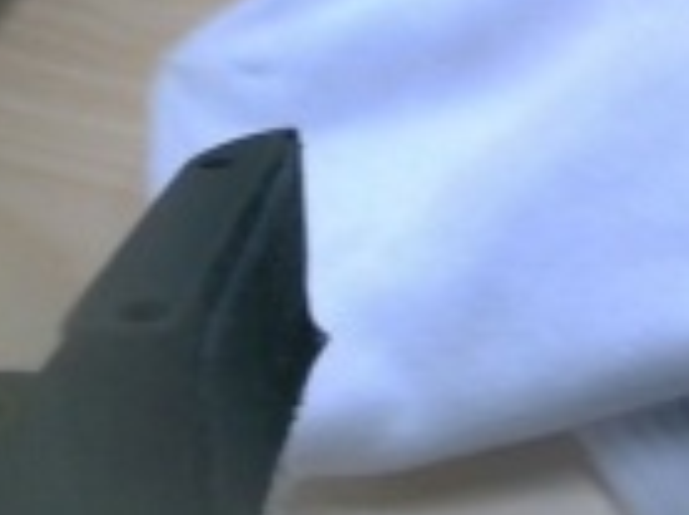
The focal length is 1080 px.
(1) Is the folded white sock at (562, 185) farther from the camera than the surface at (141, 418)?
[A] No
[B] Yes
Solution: B
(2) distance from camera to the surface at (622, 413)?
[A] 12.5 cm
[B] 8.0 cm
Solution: A
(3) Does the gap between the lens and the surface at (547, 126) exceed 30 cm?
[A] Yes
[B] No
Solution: B
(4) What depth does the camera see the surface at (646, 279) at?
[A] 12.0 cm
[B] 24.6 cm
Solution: A
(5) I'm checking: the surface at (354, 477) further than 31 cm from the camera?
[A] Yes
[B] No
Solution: B
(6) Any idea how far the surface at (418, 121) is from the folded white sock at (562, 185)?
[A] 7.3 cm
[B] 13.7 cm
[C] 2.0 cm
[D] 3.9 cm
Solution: C
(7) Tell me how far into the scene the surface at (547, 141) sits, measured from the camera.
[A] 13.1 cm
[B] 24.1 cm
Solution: A
